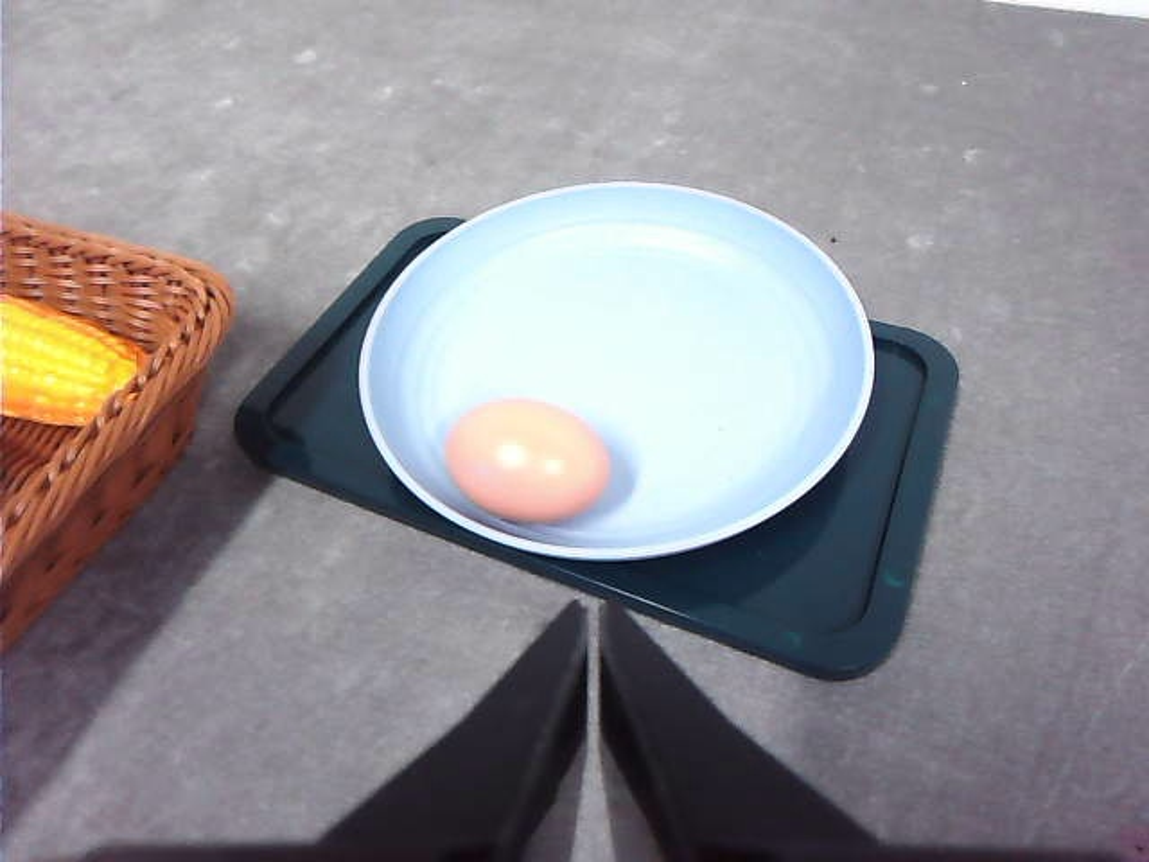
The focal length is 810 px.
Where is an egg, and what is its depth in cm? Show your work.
Pixel: (528, 462)
Edge pixels: (446, 460), (609, 460)
Span in the image = 609 − 446 = 163 px
Real span ≈ 5.6 cm
Distance from the camera = focal length × real span ÷ span in the image = 810 × 5.6 ÷ 163 = 27.8 cm
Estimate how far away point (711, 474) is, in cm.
30.7
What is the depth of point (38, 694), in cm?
26.8
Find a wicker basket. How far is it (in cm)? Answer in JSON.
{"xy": [74, 483], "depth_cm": 24.8}
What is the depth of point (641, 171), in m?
0.448
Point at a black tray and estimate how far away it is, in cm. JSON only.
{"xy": [808, 591], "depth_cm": 27.6}
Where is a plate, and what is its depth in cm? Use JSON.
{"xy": [668, 313], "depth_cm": 35.9}
